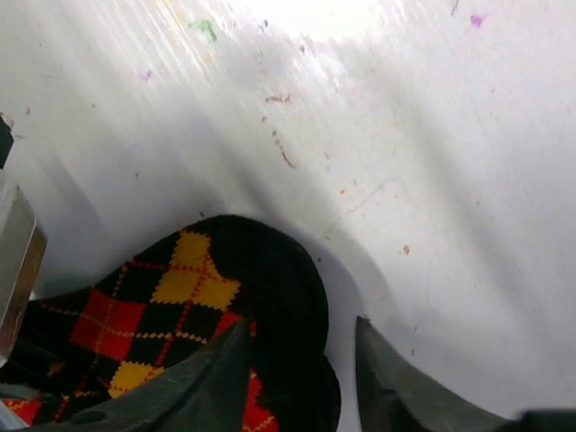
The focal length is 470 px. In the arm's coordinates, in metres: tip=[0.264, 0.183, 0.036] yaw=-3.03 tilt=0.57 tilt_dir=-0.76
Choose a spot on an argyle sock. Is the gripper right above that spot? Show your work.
Argyle sock: at (92, 343)
Spot straight below the gripper: (327, 299)
Gap right in the picture ~ -0.116 m
Gap up in the picture ~ -0.043 m
Picture right, in the arm's axes = (cos(yaw), sin(yaw)) = (cos(-3.03), sin(-3.03)) = (-0.994, -0.111)
Picture up, in the arm's axes = (-sin(yaw), cos(yaw)) = (0.111, -0.994)
Move = gap right * picture right + gap up * picture up = -0.116 * (-0.994, -0.111) + (-0.043) * (0.111, -0.994) = (0.111, 0.056) m
Target = tip + move = (0.264, 0.183) + (0.111, 0.056) = (0.375, 0.239) m
Length of the move = sqrt(0.111**2 + 0.056**2) = 0.124 m
Lined up (within 0.02 m)? 0.124 >= 0.02, so no
